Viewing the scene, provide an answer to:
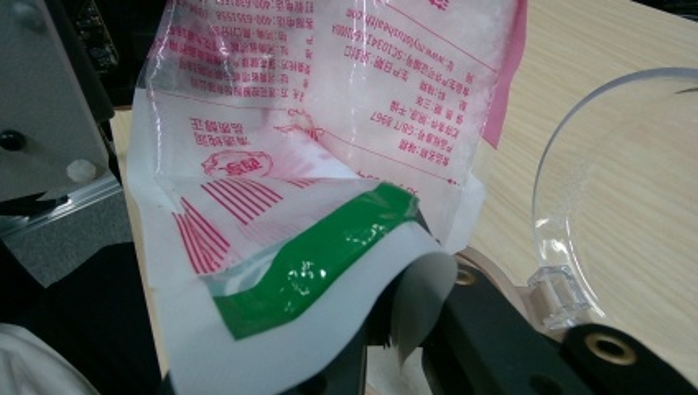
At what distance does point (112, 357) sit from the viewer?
32.8cm

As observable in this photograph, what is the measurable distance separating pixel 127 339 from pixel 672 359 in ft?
1.37

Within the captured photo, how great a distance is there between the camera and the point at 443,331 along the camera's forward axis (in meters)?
0.07

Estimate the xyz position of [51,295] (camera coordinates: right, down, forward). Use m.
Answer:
(-0.307, 0.102, 0.367)

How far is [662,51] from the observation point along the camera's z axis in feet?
1.20

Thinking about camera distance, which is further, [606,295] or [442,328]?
[606,295]

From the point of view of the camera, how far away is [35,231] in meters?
1.17

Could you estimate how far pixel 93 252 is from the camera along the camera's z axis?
3.609ft

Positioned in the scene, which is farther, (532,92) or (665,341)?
(532,92)

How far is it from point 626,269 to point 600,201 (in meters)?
0.06

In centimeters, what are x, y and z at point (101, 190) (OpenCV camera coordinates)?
(-87.5, -2.5, 125.8)

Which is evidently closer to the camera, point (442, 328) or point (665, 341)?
point (442, 328)

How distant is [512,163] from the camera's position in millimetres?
299

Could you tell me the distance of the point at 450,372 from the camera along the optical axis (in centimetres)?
6.8

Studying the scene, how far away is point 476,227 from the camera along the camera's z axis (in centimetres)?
26.6

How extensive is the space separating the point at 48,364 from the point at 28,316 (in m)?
0.11

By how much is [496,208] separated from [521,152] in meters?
0.07
